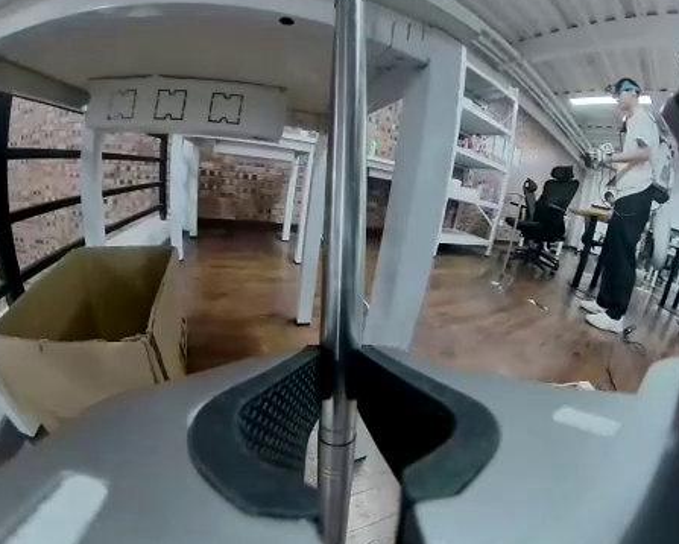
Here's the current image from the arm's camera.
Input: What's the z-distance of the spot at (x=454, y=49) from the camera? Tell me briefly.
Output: 0.17 meters from the camera.
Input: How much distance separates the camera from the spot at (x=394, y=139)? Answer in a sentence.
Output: That's 2.01 meters.
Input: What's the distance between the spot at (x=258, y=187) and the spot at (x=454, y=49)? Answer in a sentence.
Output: That's roughly 1.83 meters.
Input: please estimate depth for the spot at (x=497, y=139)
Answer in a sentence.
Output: Its depth is about 2.54 meters.
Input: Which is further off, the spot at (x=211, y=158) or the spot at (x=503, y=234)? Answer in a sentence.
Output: The spot at (x=503, y=234) sits farther back.
